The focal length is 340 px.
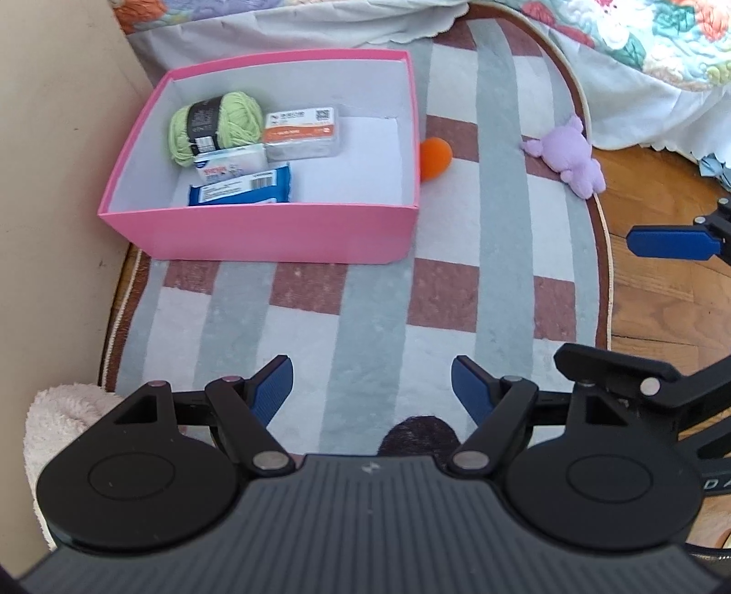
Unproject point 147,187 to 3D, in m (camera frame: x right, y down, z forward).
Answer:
(-0.240, -0.103, 0.304)

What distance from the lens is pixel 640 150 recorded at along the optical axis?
41.7cm

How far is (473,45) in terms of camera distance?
40.5 centimetres

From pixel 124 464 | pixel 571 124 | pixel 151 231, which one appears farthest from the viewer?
pixel 571 124

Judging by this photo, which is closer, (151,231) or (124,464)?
(124,464)

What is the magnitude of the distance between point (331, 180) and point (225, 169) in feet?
0.39

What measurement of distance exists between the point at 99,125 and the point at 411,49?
0.41 metres

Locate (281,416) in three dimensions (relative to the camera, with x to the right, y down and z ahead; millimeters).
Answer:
(-80, 124, 291)

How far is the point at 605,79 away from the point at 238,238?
488 millimetres

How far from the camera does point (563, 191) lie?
1.227 ft

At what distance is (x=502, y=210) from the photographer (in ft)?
1.19

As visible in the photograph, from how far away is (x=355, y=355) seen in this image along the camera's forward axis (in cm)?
31.1

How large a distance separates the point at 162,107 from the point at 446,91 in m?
0.37

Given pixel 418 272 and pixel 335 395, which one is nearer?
pixel 335 395

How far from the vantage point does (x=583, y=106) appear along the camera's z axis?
0.35m

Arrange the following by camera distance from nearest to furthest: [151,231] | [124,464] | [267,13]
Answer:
[124,464], [151,231], [267,13]

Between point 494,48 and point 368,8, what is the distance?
19.2 cm

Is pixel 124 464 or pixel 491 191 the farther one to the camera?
pixel 491 191

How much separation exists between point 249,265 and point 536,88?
0.45m

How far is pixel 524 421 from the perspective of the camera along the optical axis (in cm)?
7.8

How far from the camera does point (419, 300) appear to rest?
32.8 centimetres

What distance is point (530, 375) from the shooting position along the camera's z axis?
0.31 metres

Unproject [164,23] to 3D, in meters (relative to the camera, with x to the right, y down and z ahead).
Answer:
(-0.260, -0.330, 0.280)
